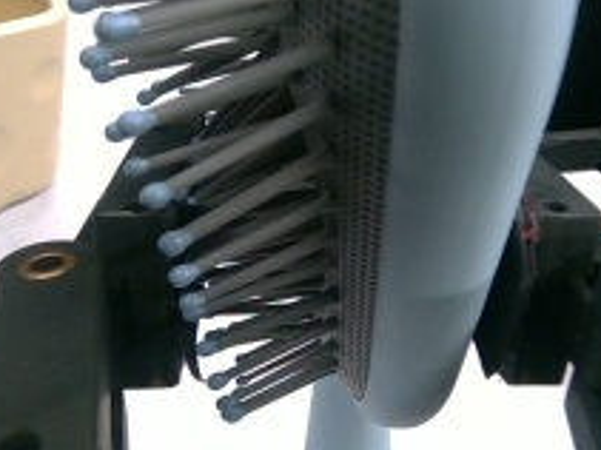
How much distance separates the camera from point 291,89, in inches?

roughly 3.1 inches

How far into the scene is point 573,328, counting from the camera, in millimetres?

roughly 87 millimetres

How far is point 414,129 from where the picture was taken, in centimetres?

roughly 6.5 centimetres

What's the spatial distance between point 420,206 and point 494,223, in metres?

roughly 0.009 metres

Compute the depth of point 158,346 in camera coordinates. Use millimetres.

roughly 87 millimetres

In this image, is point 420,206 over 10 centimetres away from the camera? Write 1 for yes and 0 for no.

0

